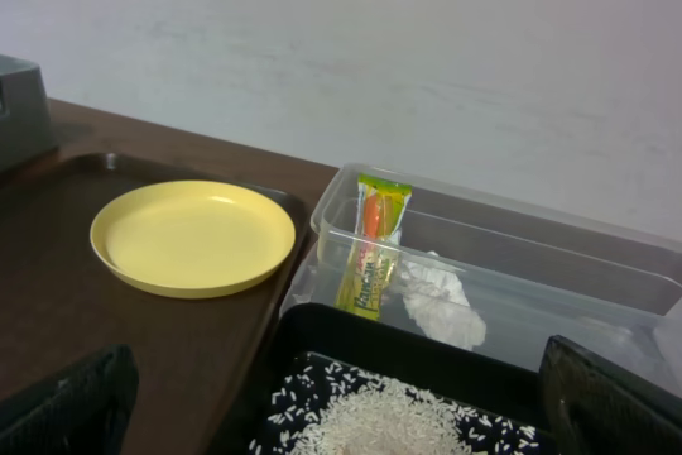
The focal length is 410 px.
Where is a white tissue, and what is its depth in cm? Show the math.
Position in the image: (438, 307)
Edge pixels: (413, 318), (462, 290)
Span in pixels = sqrt((462 - 413)^2 + (318 - 290)^2) = 56 px
Actual span ≈ 4.5 cm
Depth = focal length * actual span / span in pixels = 410 * 4.5 / 56 = 32.9 cm
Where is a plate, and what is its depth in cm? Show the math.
Position in the image: (191, 238)
Edge pixels: (91, 239), (293, 239)
Span in pixels = 293 - 91 = 202 px
Actual span ≈ 18.0 cm
Depth = focal length * actual span / span in pixels = 410 * 18.0 / 202 = 36.5 cm
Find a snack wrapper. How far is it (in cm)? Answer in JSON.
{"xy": [385, 195], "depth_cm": 35.0}
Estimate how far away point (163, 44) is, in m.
0.593
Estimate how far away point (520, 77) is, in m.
0.507
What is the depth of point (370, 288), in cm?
32.5
